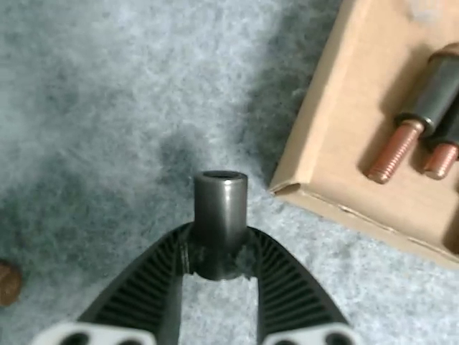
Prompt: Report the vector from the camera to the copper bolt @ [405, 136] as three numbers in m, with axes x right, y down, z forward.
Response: (0.073, -0.016, 0.141)

